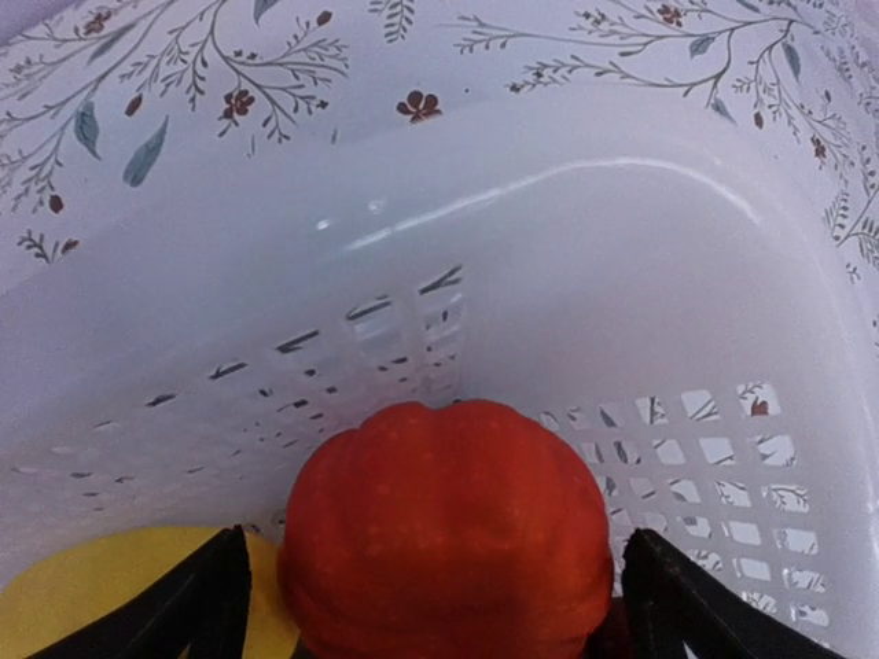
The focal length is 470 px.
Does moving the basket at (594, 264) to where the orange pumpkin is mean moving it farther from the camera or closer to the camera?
closer
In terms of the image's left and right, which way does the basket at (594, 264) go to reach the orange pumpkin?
left
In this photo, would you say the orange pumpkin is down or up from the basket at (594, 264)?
down
